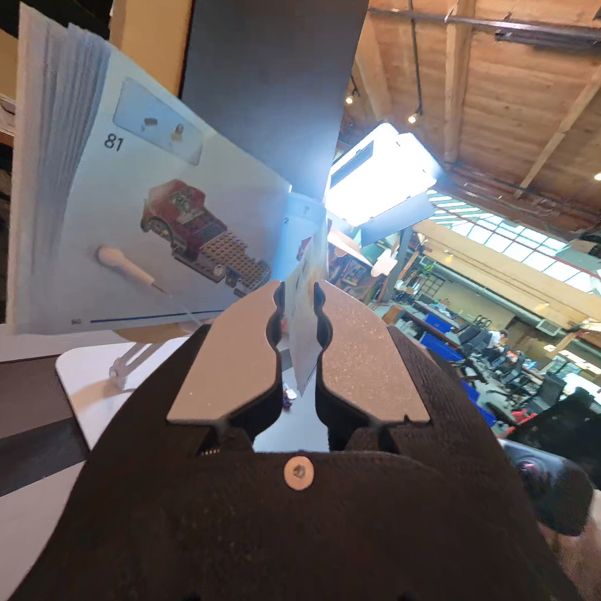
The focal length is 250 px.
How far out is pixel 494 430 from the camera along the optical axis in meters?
2.781

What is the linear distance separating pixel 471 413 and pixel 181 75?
8.06 inches

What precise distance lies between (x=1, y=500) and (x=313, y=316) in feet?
0.838

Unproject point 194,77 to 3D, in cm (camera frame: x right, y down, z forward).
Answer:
(-6.1, -12.8, 14.5)

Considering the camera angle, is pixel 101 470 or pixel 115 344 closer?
pixel 101 470

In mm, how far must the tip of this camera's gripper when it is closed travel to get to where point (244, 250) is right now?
87

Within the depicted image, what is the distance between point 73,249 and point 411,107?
213.20 inches

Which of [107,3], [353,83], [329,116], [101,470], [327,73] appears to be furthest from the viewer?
[353,83]

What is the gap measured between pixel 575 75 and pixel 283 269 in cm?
396.1

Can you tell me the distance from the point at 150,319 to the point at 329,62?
0.340m

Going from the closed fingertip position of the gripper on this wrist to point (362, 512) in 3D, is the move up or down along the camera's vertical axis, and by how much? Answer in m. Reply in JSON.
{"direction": "down", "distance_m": 0.046}

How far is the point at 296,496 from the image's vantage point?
0.047 m

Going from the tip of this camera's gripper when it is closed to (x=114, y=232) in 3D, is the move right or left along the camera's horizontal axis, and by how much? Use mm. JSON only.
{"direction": "left", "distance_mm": 93}

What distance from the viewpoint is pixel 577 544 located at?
0.286m

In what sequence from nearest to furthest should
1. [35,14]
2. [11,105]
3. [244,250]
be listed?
[35,14] → [244,250] → [11,105]

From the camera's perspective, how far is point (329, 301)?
0.353 feet

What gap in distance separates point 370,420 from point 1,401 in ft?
1.084

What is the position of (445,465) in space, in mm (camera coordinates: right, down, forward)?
(31, 36, 55)

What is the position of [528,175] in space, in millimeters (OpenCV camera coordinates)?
(3300, -1814, 3649)

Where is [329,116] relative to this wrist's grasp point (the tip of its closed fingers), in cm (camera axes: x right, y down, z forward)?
(3.8, -23.0, 18.4)

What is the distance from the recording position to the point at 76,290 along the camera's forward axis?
0.123m

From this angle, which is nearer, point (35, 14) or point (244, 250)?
point (35, 14)

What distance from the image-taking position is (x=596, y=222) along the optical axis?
3.872 meters

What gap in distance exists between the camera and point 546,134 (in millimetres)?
3158

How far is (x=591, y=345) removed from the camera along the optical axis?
4.855m

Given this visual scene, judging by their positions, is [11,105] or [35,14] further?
[11,105]

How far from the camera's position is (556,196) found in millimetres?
4123
